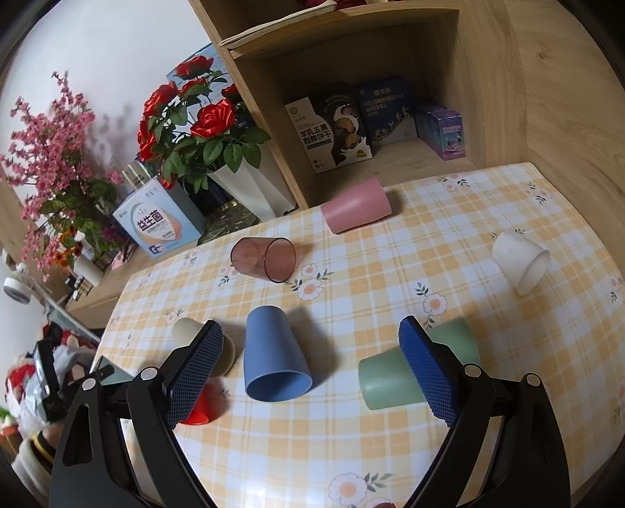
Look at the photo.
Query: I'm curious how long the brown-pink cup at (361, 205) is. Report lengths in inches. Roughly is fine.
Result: ~4 inches
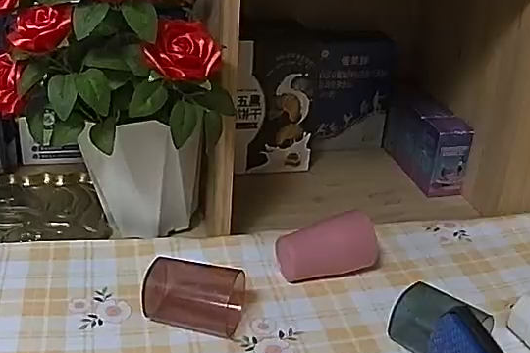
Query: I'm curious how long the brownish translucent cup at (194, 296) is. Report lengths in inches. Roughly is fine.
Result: ~4 inches
